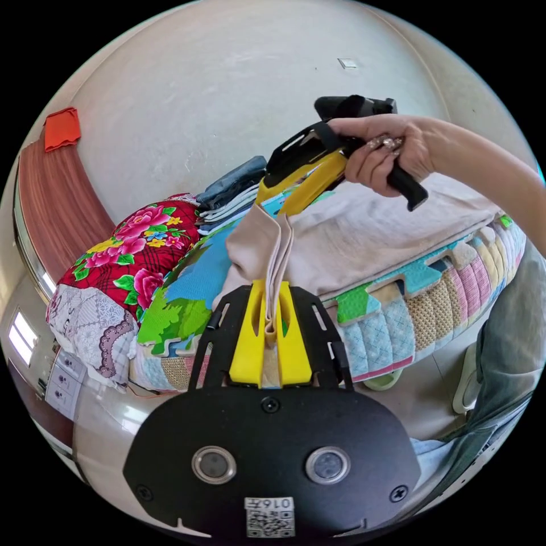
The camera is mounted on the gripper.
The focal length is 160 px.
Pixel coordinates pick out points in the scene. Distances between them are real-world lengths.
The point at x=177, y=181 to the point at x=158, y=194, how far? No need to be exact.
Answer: The distance separating the point at x=177, y=181 and the point at x=158, y=194 is roughly 0.20 meters.
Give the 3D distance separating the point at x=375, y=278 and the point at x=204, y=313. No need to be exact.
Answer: Taking depth into account, the point at x=375, y=278 and the point at x=204, y=313 are 0.30 meters apart.
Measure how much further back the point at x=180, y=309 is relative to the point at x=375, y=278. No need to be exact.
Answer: Depth-wise, the point at x=180, y=309 exceeds the point at x=375, y=278 by 0.14 meters.
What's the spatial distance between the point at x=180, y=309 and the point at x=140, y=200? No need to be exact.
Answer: Taking depth into account, the point at x=180, y=309 and the point at x=140, y=200 are 1.30 meters apart.
